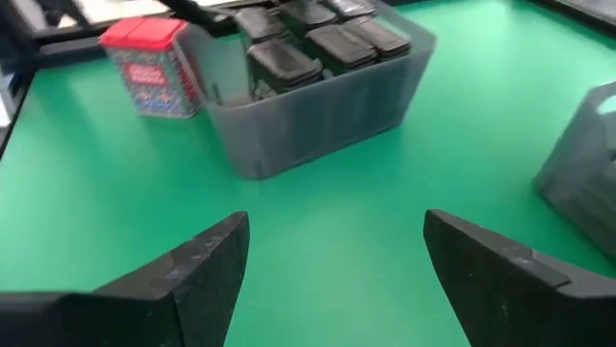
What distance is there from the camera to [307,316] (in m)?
0.191

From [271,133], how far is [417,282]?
143 mm

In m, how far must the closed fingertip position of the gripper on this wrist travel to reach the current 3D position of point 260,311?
0.115

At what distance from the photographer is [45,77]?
373mm

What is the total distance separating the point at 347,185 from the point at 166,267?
8.09 inches

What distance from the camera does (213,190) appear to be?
0.841 ft

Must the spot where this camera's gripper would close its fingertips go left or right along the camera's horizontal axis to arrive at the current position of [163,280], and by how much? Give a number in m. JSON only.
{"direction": "left", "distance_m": 0.039}

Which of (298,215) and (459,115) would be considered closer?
(298,215)

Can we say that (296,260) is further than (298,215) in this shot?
No

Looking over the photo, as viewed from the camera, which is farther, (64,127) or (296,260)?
(64,127)

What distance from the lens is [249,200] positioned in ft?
0.821

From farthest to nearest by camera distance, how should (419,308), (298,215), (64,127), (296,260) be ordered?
(64,127)
(298,215)
(296,260)
(419,308)

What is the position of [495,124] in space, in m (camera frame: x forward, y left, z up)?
(0.310, -0.187, 0.049)

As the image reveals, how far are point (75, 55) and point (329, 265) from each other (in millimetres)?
417

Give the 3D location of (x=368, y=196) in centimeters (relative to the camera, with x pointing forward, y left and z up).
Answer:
(25.2, -4.8, -1.8)

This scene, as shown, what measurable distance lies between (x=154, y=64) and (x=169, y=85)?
0.072 feet

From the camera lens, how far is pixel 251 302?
0.197 meters

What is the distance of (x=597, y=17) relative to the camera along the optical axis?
0.430 m

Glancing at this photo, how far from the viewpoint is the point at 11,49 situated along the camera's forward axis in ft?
1.176

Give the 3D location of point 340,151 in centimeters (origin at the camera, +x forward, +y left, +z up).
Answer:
(28.5, -2.9, 2.0)

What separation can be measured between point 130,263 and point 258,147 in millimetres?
120

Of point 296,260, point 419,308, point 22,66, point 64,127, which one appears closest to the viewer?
point 419,308

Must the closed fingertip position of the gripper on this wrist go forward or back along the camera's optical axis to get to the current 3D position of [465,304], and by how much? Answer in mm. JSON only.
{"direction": "back", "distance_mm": 27}

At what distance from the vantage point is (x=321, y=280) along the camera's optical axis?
20.6 centimetres

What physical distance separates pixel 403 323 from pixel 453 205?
10.4 cm

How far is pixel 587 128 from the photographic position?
0.202 m

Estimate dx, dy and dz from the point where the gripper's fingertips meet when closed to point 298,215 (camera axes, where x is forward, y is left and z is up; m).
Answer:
(0.131, 0.018, -0.014)
